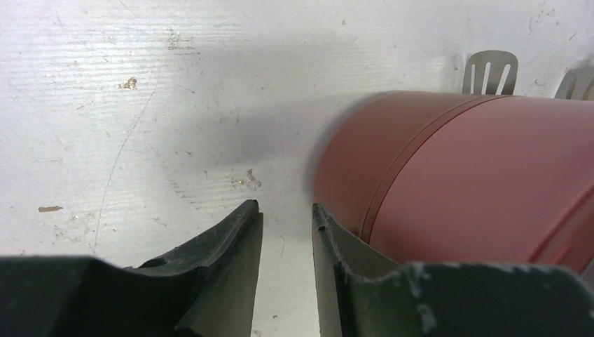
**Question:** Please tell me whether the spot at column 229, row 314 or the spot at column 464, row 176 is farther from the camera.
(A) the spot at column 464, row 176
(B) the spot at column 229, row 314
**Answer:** (A)

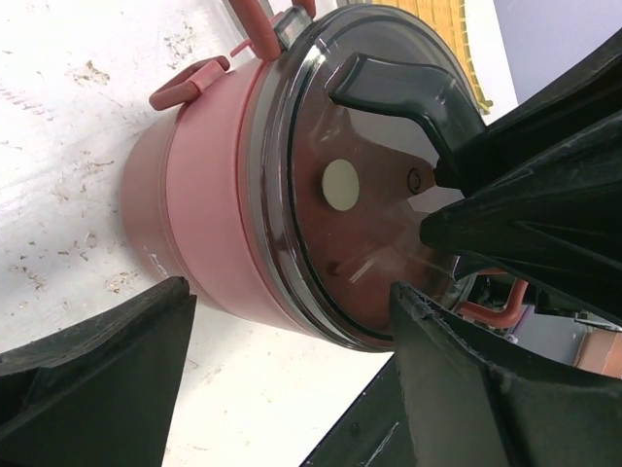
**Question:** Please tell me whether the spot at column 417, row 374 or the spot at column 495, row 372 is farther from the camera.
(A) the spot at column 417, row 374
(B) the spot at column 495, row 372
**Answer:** (A)

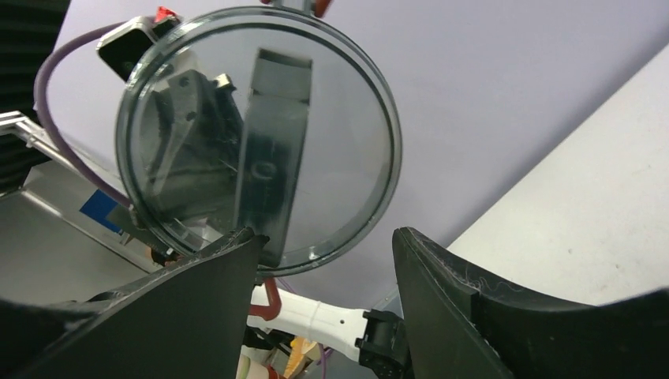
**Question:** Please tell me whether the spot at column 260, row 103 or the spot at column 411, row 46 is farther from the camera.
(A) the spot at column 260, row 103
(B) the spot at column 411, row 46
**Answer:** (B)

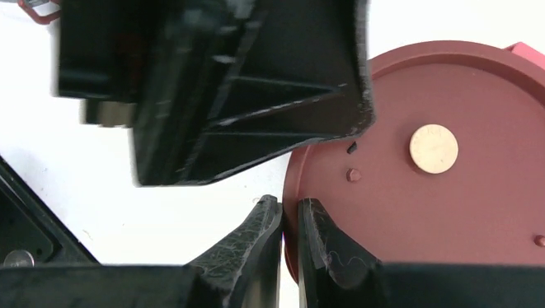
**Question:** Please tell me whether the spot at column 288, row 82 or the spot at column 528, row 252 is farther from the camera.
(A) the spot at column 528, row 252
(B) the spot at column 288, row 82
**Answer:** (A)

